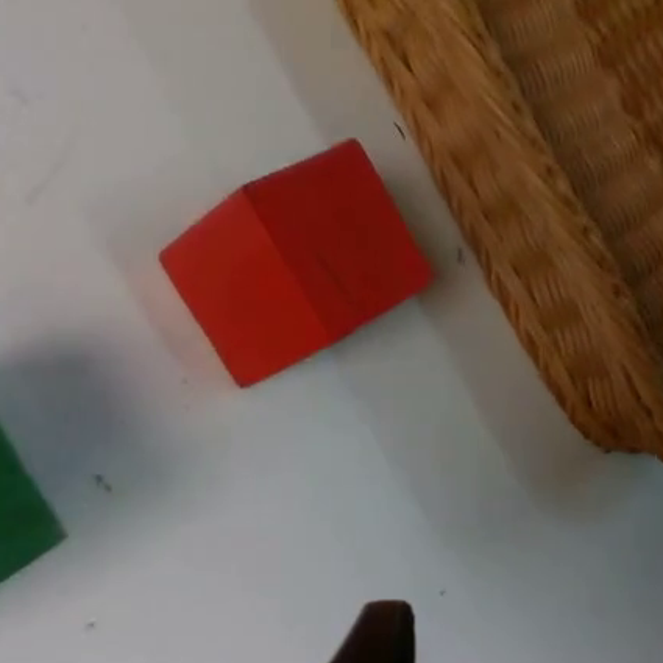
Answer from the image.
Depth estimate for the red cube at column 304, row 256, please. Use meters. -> 0.265 m
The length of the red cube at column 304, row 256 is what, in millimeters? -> 69 mm
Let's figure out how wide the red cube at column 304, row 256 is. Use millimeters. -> 48 mm
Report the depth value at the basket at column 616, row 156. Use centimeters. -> 46.4 cm
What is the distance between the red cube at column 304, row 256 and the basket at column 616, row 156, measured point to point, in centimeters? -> 24.4 cm
